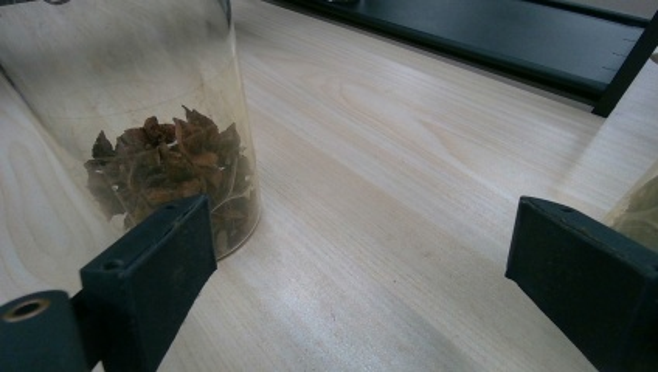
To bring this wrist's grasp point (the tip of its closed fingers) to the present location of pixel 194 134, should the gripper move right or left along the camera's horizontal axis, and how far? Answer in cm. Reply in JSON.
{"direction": "left", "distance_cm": 5.0}

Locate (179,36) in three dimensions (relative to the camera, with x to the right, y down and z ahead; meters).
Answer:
(-0.039, -0.039, 0.087)

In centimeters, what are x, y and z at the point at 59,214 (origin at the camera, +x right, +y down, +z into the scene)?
(-12.6, 1.3, 15.7)

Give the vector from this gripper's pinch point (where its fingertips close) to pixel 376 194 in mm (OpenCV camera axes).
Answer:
(16, -2, 60)

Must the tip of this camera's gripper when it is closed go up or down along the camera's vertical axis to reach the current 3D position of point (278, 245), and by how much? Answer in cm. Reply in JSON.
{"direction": "down", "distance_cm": 2.0}

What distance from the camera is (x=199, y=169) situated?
11.2cm

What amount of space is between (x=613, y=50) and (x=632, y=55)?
11.1 cm

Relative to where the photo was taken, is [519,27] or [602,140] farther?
[519,27]

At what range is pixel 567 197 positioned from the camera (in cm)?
17.4

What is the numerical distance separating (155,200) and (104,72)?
43 millimetres

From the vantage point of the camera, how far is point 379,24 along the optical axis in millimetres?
318

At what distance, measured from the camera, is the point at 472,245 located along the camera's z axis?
5.95 inches

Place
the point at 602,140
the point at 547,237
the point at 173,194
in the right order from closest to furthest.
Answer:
the point at 547,237
the point at 173,194
the point at 602,140

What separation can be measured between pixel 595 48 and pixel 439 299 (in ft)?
0.986

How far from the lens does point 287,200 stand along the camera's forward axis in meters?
0.169

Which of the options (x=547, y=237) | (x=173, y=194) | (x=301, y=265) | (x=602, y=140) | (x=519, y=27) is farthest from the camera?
(x=519, y=27)

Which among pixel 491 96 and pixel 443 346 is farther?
pixel 491 96

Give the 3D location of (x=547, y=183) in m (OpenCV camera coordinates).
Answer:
(0.118, -0.001, 0.181)

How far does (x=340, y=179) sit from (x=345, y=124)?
51 millimetres

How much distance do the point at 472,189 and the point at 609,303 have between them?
11.6 centimetres

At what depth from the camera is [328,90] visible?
0.247 meters

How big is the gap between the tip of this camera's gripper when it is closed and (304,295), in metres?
0.046

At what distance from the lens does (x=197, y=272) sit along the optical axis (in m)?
0.085

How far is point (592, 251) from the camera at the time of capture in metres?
0.067

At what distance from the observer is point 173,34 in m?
0.086

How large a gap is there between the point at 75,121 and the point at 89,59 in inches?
0.74

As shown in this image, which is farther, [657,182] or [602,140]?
[602,140]
